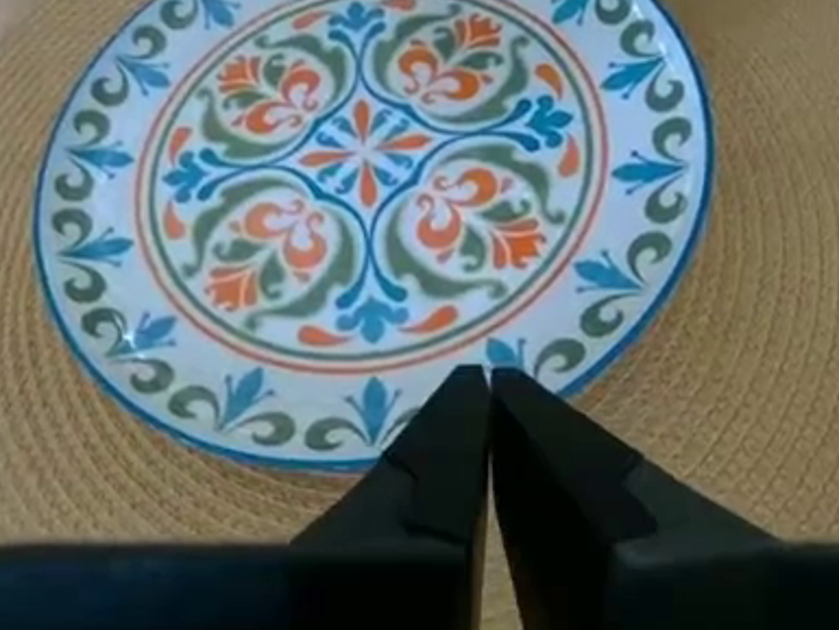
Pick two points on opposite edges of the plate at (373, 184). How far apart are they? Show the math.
Real size ≈ 20.3 cm
Edges: (45, 294), (694, 66)
Apparent size = √((694 - 45)² + (294 - 66)²) = 688 px
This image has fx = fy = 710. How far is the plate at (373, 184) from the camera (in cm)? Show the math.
Distance = focal length · real size / apparent size = 710 · 20.3 / 688 = 20.9 cm
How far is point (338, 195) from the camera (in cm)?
22.6
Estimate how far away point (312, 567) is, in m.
0.035
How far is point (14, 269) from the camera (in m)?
0.237
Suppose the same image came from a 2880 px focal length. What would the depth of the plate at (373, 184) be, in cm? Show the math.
Distance = focal length · real size / apparent size = 2880 · 20.3 / 688 = 85.0 cm
